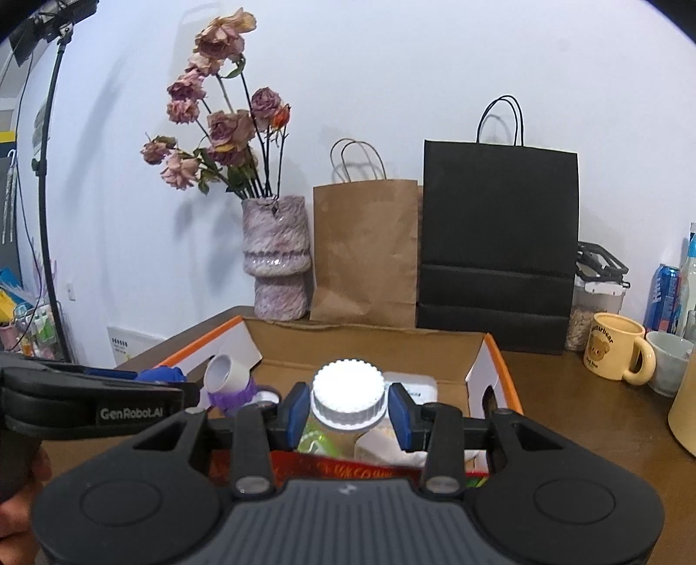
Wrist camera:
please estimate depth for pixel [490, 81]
I'd estimate 18.1in.
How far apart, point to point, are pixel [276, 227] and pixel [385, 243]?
Around 7.9in.
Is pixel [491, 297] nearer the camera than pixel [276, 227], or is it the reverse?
Closer: pixel [491, 297]
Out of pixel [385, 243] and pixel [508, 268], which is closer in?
I'd say pixel [508, 268].
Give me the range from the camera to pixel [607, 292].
I'd estimate 16.0in.
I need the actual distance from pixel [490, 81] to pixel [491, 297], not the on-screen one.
About 16.7in.
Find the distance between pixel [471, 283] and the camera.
Estimated at 19.2in.
